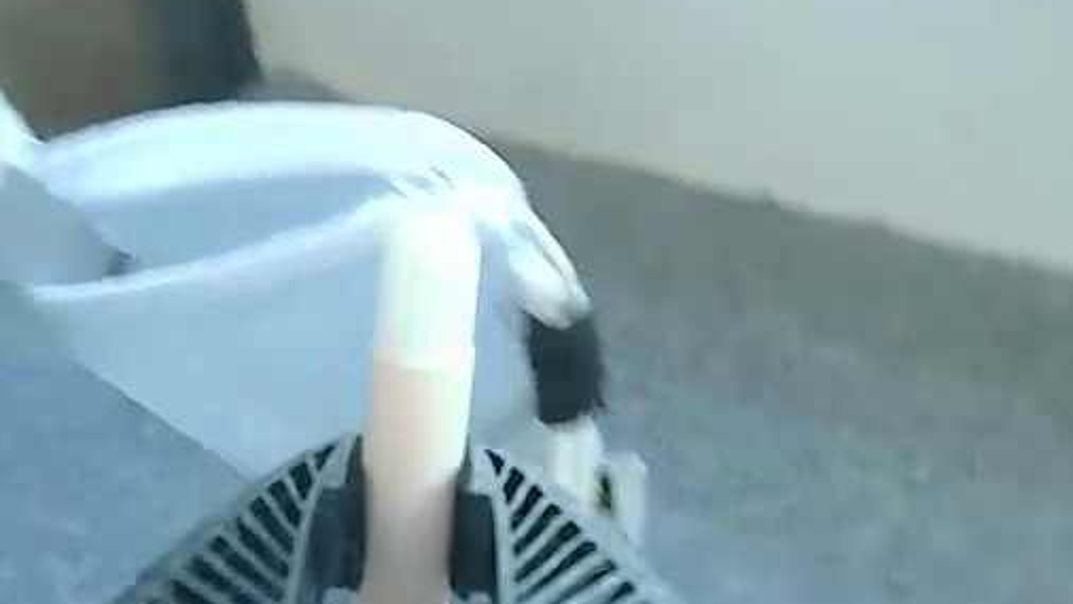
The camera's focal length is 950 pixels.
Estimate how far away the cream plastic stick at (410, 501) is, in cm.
12.3
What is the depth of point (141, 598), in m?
0.094
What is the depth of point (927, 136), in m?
0.476
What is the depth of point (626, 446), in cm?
39.7
